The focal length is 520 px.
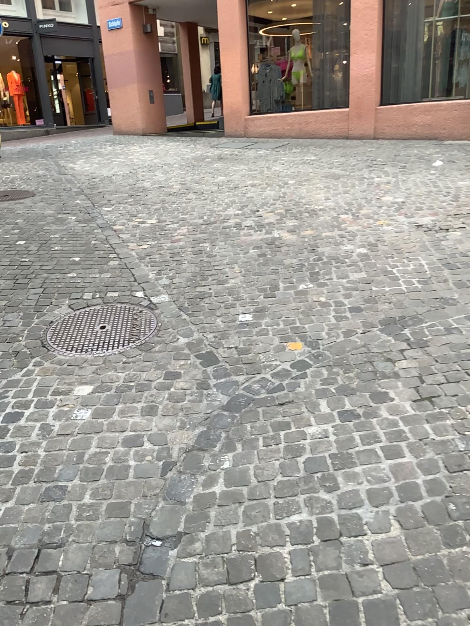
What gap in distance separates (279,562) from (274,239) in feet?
10.8

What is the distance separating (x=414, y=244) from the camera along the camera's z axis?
4301 mm

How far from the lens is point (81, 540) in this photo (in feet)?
6.02

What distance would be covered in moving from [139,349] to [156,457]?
966 mm

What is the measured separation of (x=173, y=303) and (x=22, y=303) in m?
1.09

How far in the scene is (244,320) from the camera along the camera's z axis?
3330 mm

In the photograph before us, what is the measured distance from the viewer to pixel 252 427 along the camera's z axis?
7.68 ft

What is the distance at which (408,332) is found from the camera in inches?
117

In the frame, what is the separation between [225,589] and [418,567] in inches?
23.6

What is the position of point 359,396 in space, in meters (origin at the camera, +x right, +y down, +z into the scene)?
(0.59, 0.42, 2.44)

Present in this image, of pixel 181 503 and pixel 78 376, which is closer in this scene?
pixel 181 503

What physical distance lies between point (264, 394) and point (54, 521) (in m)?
1.11

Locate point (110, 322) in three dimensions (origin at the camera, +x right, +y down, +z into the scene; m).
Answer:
(-0.81, 0.11, 3.42)

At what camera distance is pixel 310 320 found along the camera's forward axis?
3256 millimetres

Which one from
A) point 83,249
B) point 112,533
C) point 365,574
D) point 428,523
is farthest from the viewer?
point 83,249

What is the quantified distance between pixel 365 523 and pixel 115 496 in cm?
94

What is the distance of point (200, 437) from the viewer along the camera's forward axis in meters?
2.33

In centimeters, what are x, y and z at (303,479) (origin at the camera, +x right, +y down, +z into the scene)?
(27, 66, 199)

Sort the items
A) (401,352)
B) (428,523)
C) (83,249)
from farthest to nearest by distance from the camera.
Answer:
(83,249) → (401,352) → (428,523)

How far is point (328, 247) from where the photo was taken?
14.4ft

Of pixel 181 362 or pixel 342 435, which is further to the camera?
pixel 181 362

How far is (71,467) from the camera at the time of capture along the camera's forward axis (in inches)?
85.7

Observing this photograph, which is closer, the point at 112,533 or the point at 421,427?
the point at 112,533
